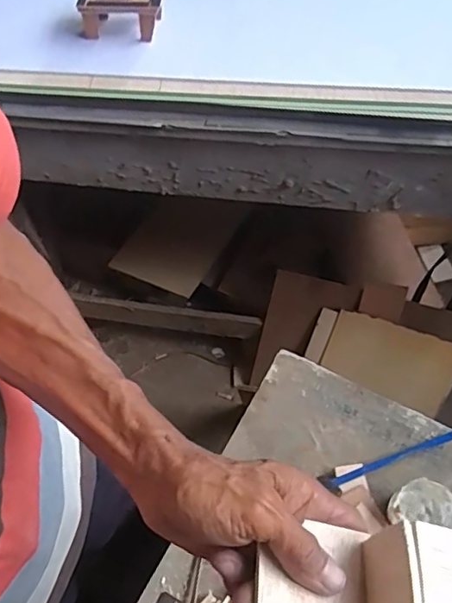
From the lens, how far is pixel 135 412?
0.997 ft

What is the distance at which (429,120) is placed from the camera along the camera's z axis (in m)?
0.753

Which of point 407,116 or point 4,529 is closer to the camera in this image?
point 4,529

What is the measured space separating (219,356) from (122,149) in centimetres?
65.3

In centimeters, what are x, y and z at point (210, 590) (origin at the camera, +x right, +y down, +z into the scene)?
(-1.7, 32.2, 58.1)

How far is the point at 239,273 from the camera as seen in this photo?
137.4cm

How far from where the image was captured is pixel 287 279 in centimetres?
120.3

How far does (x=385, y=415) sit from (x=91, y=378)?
0.486m

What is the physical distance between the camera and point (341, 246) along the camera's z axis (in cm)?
150.6

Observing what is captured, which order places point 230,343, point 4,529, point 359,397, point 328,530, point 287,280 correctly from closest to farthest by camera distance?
point 328,530
point 4,529
point 359,397
point 287,280
point 230,343

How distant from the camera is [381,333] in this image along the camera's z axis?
1.141 m

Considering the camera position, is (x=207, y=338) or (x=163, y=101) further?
(x=207, y=338)

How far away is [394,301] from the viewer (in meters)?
1.135

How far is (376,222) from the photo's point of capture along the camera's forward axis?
1.489m

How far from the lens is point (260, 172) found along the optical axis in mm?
850

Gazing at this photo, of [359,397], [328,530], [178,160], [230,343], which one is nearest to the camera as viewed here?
[328,530]

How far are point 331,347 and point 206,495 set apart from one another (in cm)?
94.4

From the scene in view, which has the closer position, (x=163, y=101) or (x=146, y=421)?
(x=146, y=421)

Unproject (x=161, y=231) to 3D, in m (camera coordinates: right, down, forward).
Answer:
(-0.168, -0.173, 1.444)

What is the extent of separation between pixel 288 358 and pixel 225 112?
0.336m

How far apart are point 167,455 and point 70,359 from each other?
0.273 feet

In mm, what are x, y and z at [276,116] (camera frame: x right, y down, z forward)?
(64, -238, 766)

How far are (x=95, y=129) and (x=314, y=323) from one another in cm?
61.3
